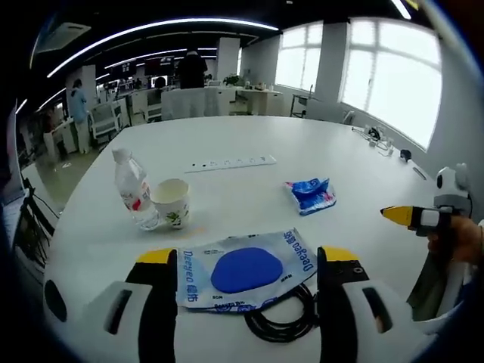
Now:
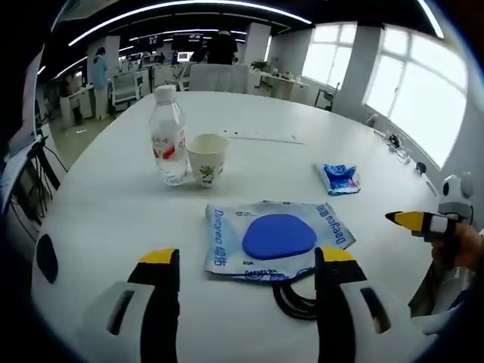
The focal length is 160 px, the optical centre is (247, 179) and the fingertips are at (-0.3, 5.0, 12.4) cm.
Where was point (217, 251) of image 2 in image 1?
[189, 289]
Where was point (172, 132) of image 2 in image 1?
[135, 187]
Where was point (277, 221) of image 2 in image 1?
[243, 256]
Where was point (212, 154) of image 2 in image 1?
[173, 202]
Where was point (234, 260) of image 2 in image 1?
[205, 295]
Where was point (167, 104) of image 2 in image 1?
[125, 162]
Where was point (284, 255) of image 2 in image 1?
[251, 287]
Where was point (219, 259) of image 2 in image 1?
[192, 295]
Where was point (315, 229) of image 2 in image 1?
[281, 258]
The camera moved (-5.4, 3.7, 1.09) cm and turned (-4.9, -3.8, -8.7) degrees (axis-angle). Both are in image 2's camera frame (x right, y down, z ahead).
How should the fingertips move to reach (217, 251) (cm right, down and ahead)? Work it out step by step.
In image 1: (189, 289)
Lens distortion: too large to triangulate
Depth: about 18.4 cm
Right of the camera: about -3.7 cm
Down from the camera: about 9.0 cm
Offset = (right, down, depth) - fingertips = (-3.7, 9.0, 18.4) - (-0.3, 5.0, 12.4) = (-3.4, 4.0, 6.0) cm
Would closing now pinch that exact spot? no
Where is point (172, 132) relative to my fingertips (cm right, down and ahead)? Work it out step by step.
In image 1: (135, 187)
Lens distortion: too large to triangulate
Depth: about 20.7 cm
Right of the camera: about -10.8 cm
Down from the camera: about -6.8 cm
Offset = (right, down, depth) - fingertips = (-10.8, -6.8, 20.7) - (-0.3, 5.0, 12.4) = (-10.5, -11.8, 8.3) cm
Would closing now pinch that exact spot? no
